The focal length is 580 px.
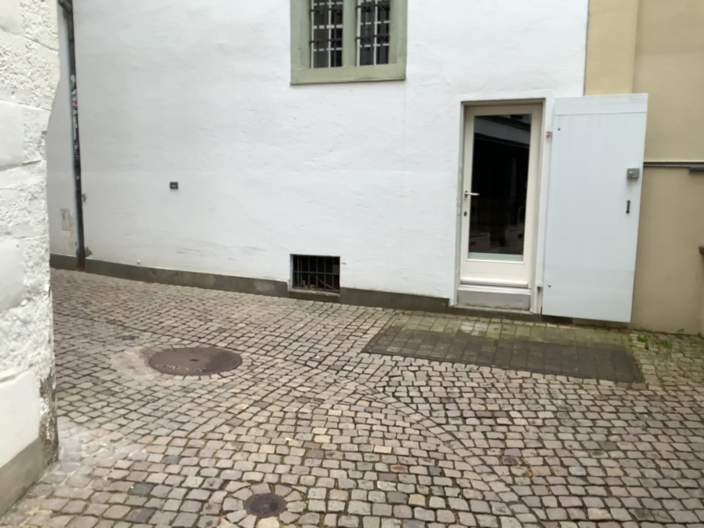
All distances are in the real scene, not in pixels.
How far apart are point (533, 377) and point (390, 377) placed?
3.62 ft

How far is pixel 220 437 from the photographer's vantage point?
3.32 metres

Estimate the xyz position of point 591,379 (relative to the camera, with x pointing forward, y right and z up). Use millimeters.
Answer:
(4414, 1862, -876)

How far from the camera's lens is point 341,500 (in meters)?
2.73

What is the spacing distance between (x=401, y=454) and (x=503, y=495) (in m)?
0.61

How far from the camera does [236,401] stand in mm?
3857

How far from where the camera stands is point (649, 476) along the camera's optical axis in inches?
119

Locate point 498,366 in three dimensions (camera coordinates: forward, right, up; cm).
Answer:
(478, 125, -83)

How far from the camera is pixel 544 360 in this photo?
4.91 m

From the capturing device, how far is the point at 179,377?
4.24 metres

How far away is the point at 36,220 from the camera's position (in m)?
2.72

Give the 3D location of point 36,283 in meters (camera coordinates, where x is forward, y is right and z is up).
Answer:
(2.74, -1.46, -0.09)

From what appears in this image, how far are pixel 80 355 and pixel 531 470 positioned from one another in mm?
3395

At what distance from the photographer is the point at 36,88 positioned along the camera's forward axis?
263 centimetres

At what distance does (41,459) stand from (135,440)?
494 mm

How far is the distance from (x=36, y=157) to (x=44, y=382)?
1.10 meters

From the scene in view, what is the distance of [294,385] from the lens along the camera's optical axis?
4250mm
